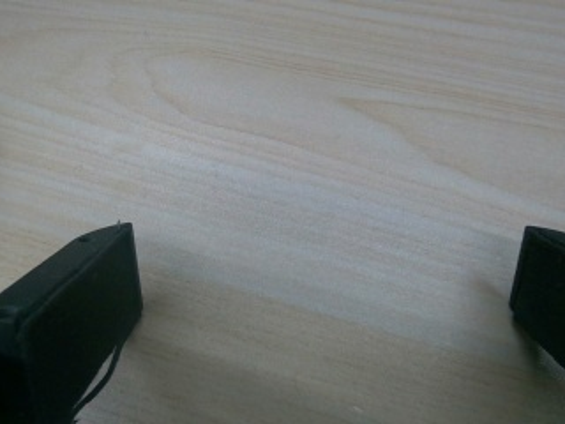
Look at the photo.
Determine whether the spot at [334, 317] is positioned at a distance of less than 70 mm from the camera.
No.
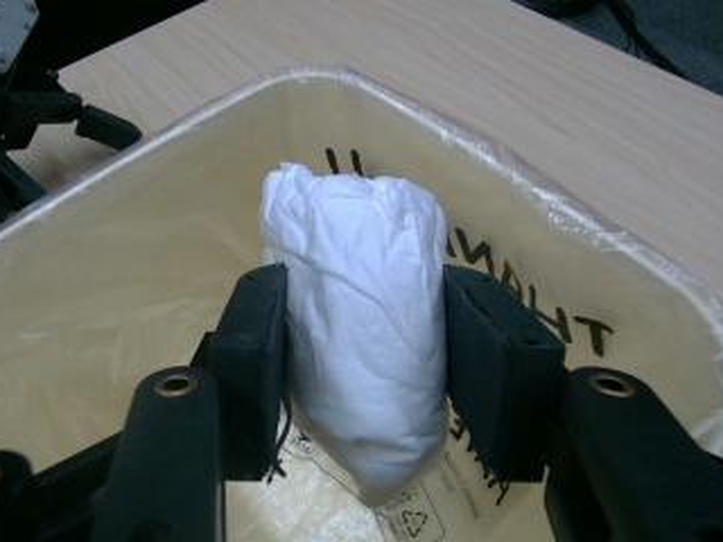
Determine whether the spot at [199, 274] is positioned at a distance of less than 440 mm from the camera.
Yes.
